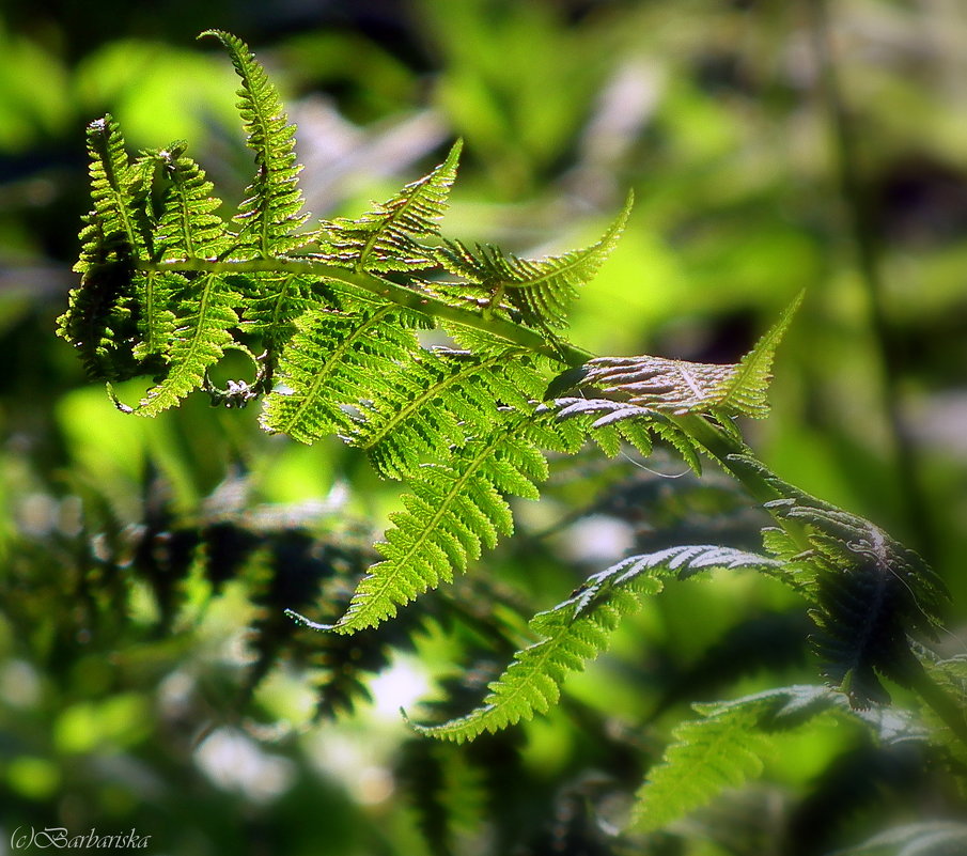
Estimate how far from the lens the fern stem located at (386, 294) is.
32.9 centimetres.
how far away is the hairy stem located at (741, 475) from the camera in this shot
31.9 centimetres.
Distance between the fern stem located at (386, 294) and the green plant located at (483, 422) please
3.6 centimetres.
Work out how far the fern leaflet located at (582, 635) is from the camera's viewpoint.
31.9 centimetres.
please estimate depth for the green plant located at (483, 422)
33.4 centimetres.
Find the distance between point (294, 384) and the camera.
33.0 centimetres.
